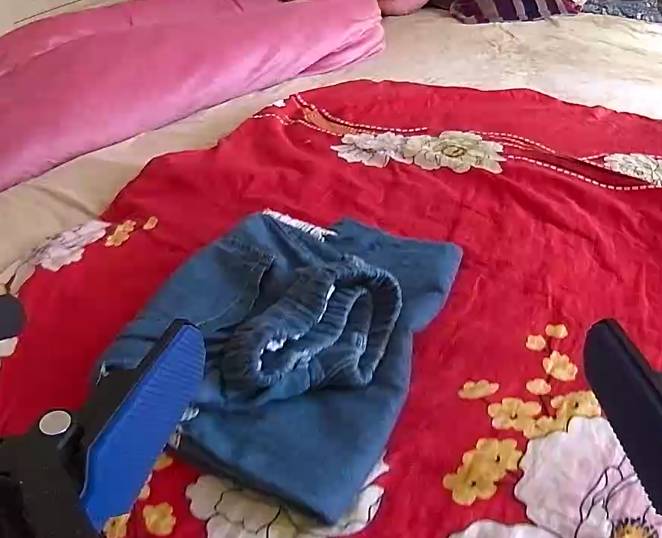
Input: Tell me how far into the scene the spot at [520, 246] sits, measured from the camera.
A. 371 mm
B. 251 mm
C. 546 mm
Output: A. 371 mm
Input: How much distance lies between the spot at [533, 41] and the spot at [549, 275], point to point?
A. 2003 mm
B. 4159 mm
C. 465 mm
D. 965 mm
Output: D. 965 mm
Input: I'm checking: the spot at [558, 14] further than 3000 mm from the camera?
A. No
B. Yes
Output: A. No
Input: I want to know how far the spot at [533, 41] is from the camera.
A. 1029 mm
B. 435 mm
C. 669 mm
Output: A. 1029 mm
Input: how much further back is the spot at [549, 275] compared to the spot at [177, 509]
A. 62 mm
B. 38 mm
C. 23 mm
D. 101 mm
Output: D. 101 mm
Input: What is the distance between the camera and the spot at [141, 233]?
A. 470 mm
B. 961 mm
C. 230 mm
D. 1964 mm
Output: A. 470 mm
